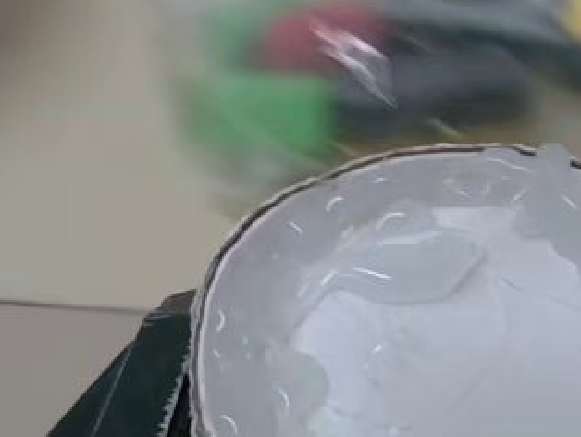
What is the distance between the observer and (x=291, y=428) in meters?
0.06

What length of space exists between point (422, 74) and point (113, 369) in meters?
0.20

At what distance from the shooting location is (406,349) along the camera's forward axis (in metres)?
0.07

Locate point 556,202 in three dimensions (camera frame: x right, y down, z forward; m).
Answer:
(0.028, -0.002, 0.074)

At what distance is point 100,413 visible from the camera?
6.5 centimetres

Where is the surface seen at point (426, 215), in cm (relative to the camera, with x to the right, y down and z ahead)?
(1.5, 0.0, 7.7)

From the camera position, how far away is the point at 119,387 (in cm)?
6.7

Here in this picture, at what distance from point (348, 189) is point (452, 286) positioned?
1.6 centimetres

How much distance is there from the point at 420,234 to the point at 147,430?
3.4 cm

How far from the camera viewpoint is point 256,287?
0.240 feet

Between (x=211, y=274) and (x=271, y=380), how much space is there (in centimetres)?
1.3

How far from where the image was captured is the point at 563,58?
268mm

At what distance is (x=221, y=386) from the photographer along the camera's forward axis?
65 millimetres

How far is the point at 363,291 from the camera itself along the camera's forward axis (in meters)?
0.07

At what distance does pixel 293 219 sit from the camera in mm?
77

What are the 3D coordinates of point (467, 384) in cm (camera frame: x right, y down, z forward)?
(1.6, 1.5, 6.5)
